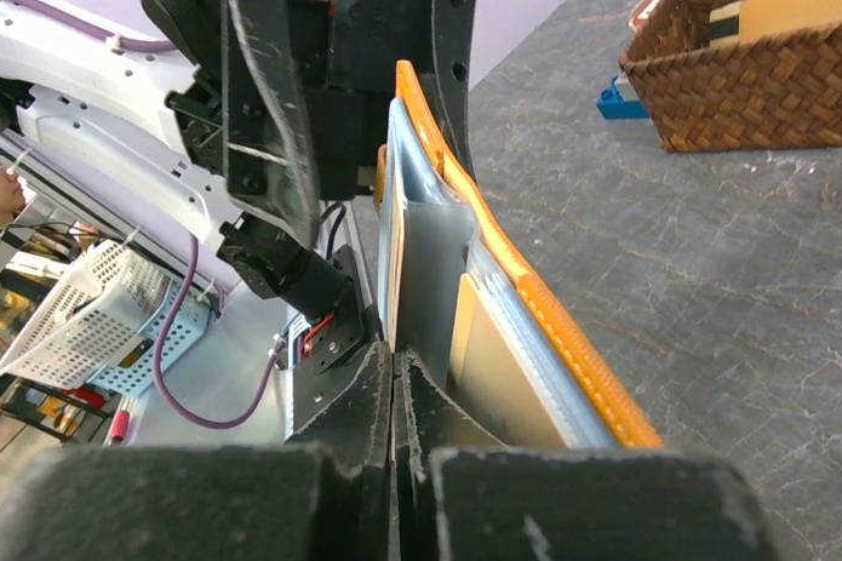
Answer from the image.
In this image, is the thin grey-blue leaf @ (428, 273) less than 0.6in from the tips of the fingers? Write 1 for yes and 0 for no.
0
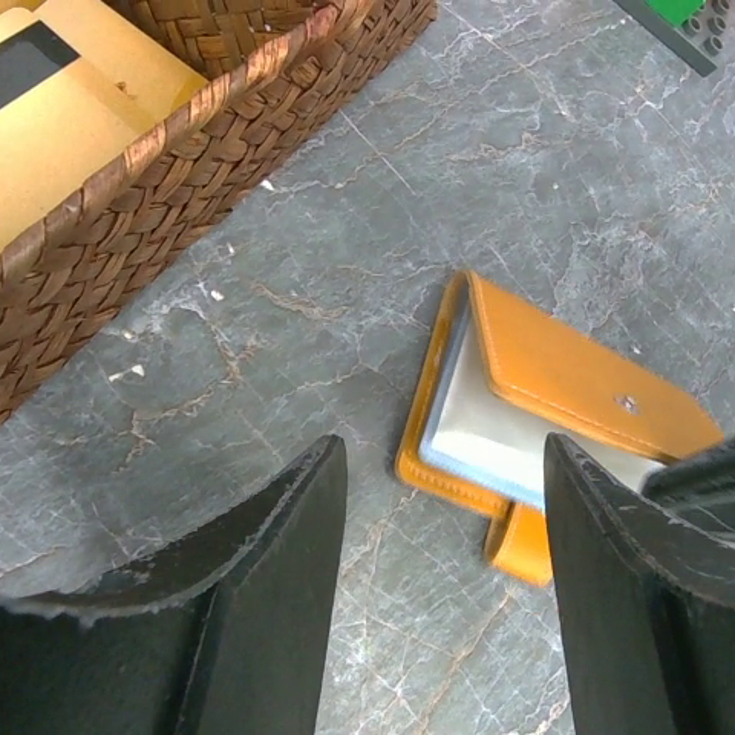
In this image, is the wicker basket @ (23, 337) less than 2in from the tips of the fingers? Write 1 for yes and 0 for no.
0
